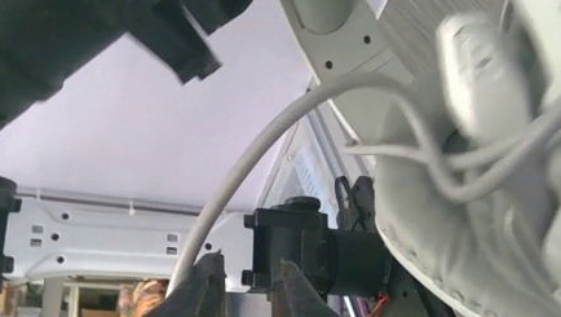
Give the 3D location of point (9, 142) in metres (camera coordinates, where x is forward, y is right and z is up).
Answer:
(0.722, -0.356, 0.020)

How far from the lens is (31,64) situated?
170mm

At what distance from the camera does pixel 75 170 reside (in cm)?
77.5

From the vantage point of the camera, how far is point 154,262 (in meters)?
0.465

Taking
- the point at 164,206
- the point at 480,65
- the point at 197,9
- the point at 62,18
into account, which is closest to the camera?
the point at 480,65

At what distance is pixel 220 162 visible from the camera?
2.720ft

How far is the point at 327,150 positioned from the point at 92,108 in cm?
30.7

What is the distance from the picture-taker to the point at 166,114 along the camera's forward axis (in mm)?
753

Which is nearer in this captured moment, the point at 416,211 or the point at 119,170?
the point at 416,211

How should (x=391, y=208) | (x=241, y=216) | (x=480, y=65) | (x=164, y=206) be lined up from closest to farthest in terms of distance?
(x=480, y=65)
(x=391, y=208)
(x=241, y=216)
(x=164, y=206)

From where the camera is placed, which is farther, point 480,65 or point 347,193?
point 347,193

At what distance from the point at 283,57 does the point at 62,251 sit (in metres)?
0.404

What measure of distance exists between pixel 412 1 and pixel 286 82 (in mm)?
236

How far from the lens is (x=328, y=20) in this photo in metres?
0.241

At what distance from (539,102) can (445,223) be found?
0.318 feet

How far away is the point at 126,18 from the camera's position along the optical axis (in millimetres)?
170

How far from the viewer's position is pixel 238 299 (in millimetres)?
908

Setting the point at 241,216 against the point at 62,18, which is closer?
the point at 62,18

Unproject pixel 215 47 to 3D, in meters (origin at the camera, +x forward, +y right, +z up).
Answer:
(0.707, -0.082, 0.137)

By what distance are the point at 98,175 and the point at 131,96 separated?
0.140 meters

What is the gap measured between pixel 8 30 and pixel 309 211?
1.152ft

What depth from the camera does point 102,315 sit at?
3.726 m

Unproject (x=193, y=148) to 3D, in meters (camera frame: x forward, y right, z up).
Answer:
(0.801, -0.125, 0.014)
